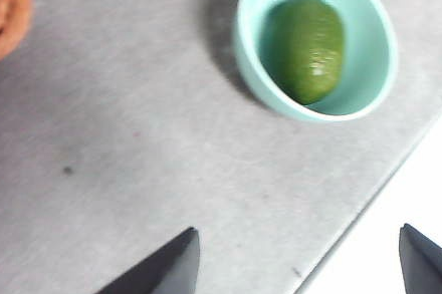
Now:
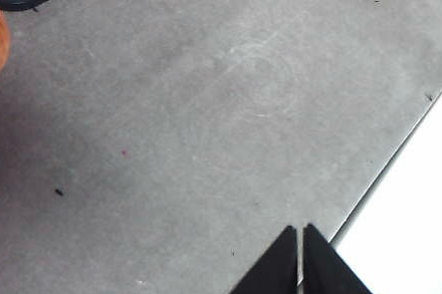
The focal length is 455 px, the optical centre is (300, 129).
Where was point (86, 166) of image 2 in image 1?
[98, 145]
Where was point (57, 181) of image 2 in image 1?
[67, 159]
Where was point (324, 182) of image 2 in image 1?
[336, 179]
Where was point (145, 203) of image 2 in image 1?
[154, 188]
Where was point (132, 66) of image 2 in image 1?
[150, 46]
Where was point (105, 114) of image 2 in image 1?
[121, 94]
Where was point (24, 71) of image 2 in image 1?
[40, 43]
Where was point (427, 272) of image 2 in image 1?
hidden
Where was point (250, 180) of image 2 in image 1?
[262, 172]
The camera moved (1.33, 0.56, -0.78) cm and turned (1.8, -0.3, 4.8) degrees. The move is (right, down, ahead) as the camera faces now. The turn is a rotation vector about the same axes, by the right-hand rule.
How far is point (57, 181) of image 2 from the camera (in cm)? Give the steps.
Same point in image 1: (67, 159)
Lens distortion: small
With the camera's turn undone = (67, 159) rotated by (-1.8, 0.3, -4.8) degrees = (73, 193)
Parallax in x = 73 - 57 = 16 px
Pixels from centre = 73 - 300 = -227 px
Depth = (focal length × move right - pixels from centre × move ahead) / parallax = (455 × 1.33 - (-227) × (-0.78)) / 16 = (605.15 - 177.06) / 16 = 428.09 / 16 = 26.8 cm
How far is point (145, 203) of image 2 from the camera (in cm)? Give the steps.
Same point in image 1: (154, 188)
Lens distortion: small
With the camera's turn undone = (154, 188) rotated by (-1.8, 0.3, -4.8) degrees = (162, 214)
Parallax in x = 162 - 145 = 17 px
Pixels from centre = 162 - 300 = -138 px
Depth = (focal length × move right - pixels from centre × move ahead) / parallax = (455 × 1.33 - (-138) × (-0.78)) / 17 = (605.15 - 107.64) / 17 = 497.51 / 17 = 29.3 cm
